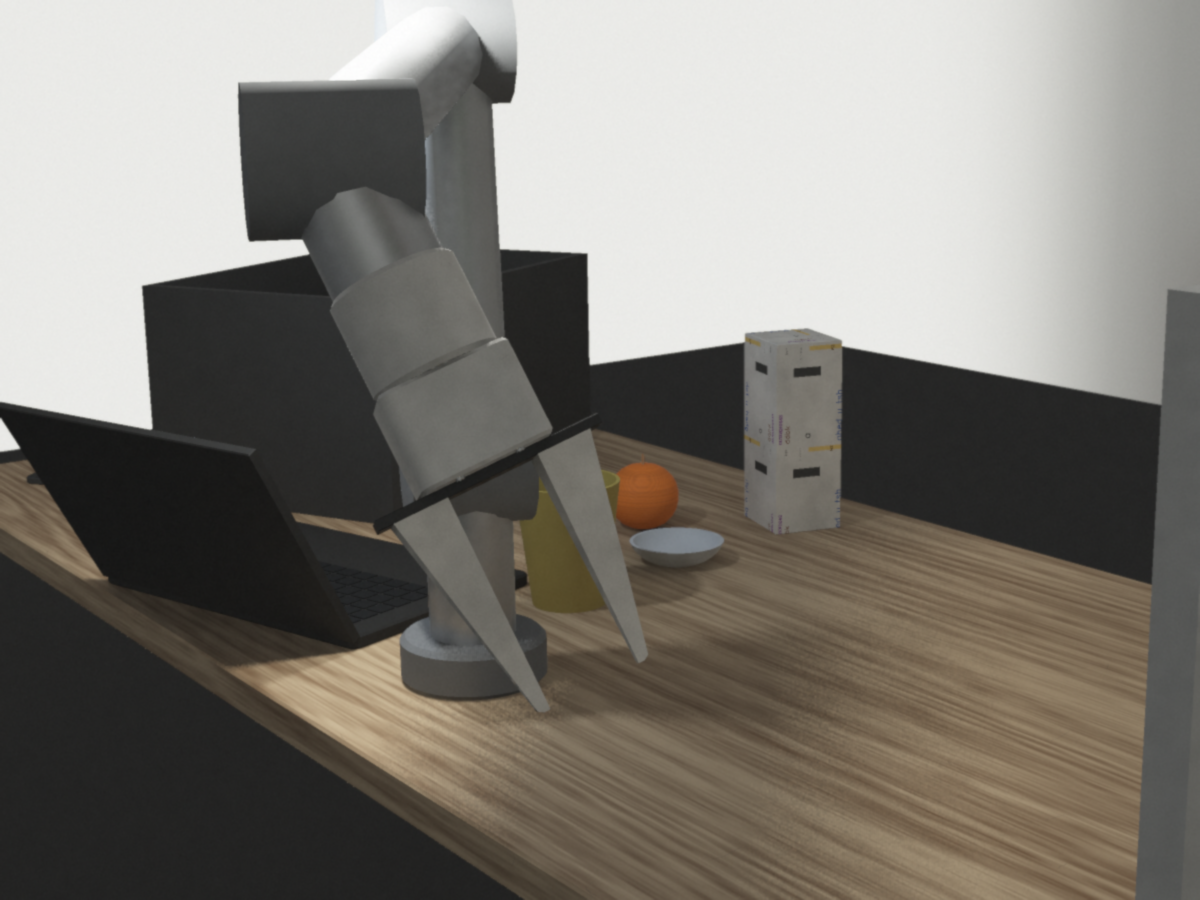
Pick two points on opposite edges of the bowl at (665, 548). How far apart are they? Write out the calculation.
True size ≈ 7.6 cm
Edge pixels: (633, 548), (719, 548)
Size in the image = 719 − 633 = 86 px
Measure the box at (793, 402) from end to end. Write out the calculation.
True size ≈ 19.1 cm
Edge pixels: (793, 329), (793, 532)
Size in the image = 532 − 329 = 203 px
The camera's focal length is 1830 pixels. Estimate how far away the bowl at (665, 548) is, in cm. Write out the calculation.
Distance = focal length × true size / size in the image = 1830 × 7.6 / 86 = 161.7 cm
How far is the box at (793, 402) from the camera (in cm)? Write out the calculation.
Distance = focal length × true size / size in the image = 1830 × 19.1 / 203 = 172.2 cm
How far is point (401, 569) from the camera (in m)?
1.594
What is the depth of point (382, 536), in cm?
174.3
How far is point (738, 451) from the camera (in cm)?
599.3
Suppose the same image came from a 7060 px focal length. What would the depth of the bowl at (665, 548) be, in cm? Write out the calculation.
Distance = focal length × true size / size in the image = 7060 × 7.6 / 86 = 623.9 cm
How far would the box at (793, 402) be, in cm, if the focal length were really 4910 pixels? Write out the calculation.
Distance = focal length × true size / size in the image = 4910 × 19.1 / 203 = 462.0 cm
